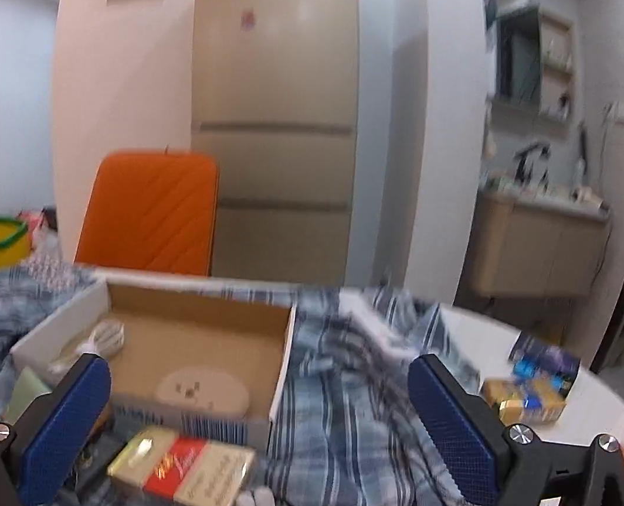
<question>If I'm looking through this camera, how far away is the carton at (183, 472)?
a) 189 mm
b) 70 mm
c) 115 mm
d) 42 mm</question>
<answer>a</answer>
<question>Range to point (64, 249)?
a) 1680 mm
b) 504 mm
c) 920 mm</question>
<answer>a</answer>
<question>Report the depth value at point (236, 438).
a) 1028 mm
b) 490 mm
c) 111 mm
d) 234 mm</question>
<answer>d</answer>
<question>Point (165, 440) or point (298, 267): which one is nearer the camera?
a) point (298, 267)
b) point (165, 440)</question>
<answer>b</answer>
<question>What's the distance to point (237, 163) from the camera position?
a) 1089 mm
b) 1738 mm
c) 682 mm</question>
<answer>a</answer>
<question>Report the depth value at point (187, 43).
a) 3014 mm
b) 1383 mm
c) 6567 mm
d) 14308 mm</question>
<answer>b</answer>
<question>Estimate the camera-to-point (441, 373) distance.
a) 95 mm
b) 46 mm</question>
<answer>a</answer>
